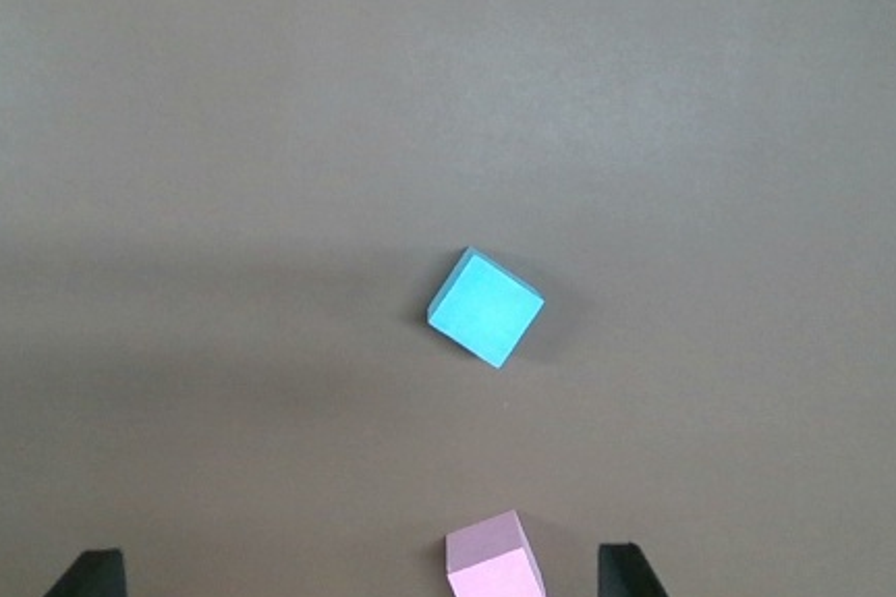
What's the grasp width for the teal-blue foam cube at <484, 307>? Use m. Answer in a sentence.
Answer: The real width of the teal-blue foam cube at <484, 307> is roughly 0.064 m.
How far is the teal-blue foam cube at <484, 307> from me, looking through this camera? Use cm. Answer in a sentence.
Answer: The camera sees the teal-blue foam cube at <484, 307> at a depth of 56.2 cm.
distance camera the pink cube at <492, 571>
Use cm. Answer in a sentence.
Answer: In camera coordinates, the pink cube at <492, 571> has a depth of 58.1 cm.
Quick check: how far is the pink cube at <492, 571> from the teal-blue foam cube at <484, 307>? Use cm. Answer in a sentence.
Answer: The segment joining the pink cube at <492, 571> and the teal-blue foam cube at <484, 307> has a length of 19.3 cm.
